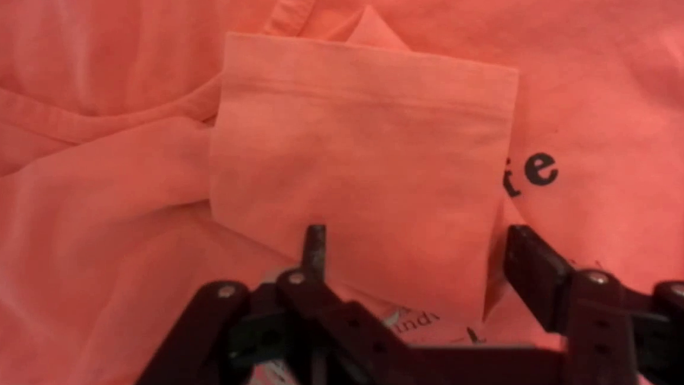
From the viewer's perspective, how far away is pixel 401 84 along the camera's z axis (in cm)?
15.2

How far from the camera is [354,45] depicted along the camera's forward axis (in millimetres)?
149

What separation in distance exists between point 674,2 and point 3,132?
0.822 feet

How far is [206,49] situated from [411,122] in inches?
3.22

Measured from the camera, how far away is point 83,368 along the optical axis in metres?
0.20

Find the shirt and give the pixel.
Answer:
(101,243)

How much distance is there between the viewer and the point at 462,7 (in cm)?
14.9

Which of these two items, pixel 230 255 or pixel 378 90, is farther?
pixel 230 255

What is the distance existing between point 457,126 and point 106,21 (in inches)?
5.35

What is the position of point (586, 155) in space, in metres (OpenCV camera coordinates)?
(0.092, -0.014, 0.165)

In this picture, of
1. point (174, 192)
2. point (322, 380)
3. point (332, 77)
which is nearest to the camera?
point (322, 380)

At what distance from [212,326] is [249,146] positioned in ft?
0.26

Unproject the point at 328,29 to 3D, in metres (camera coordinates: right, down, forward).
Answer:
(-0.005, -0.059, 0.156)

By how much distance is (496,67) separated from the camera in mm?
152

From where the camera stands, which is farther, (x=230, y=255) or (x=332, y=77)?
(x=230, y=255)

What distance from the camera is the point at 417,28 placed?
6.03 inches

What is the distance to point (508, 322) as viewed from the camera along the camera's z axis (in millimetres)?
192

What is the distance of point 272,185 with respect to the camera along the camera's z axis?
16.8 centimetres
